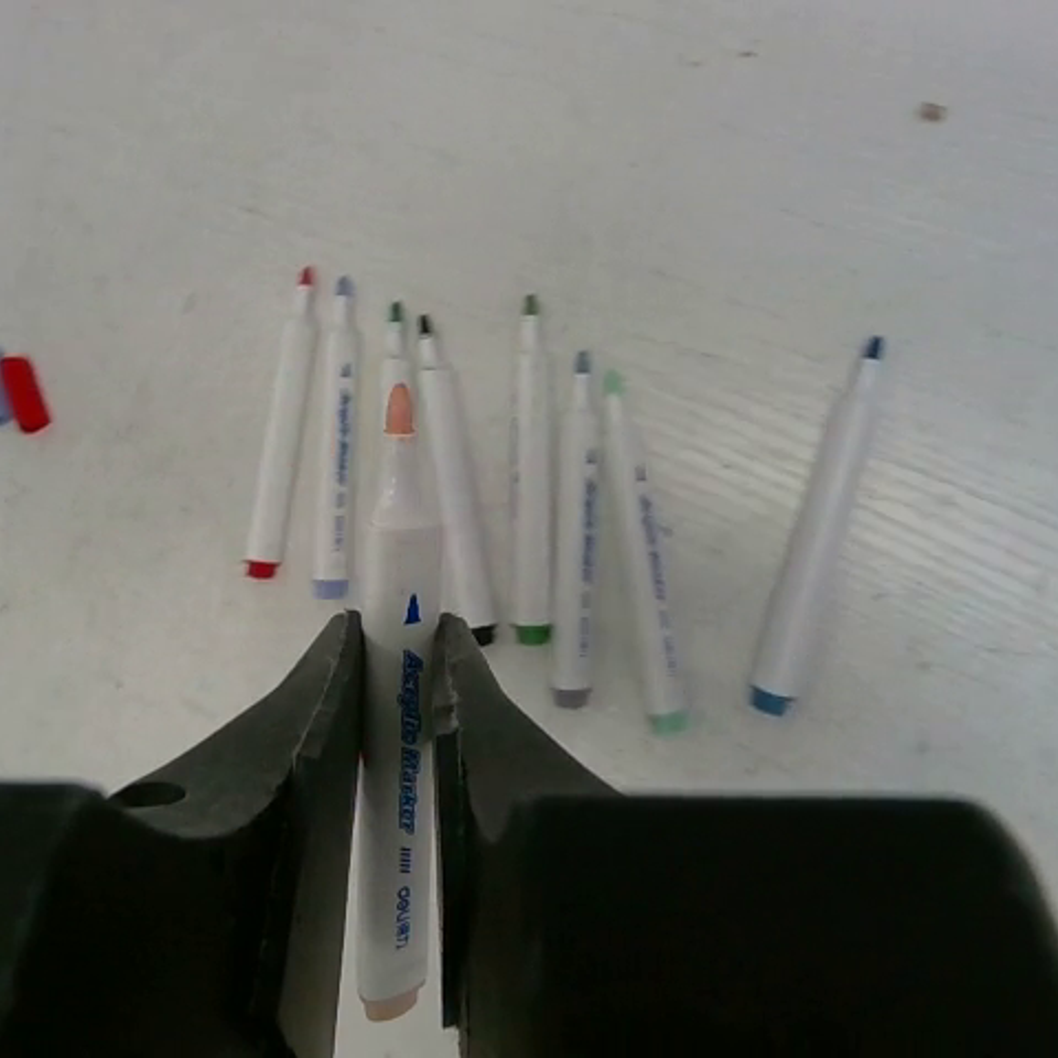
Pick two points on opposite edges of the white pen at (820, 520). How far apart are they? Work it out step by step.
True span ≈ 11.1 cm
Opposite edges: (771, 712), (866, 345)
Apparent span = √((866 − 771)² + (712 − 345)²) = 379 px
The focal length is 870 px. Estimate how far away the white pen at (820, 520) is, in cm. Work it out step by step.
Distance from the camera = focal length × true span ÷ apparent span = 870 × 11.1 ÷ 379 = 25.5 cm
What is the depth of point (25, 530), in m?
0.359
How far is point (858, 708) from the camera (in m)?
0.250
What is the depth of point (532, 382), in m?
0.274
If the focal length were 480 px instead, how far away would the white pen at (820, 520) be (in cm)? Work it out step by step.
Distance from the camera = focal length × true span ÷ apparent span = 480 × 11.1 ÷ 379 = 14.1 cm
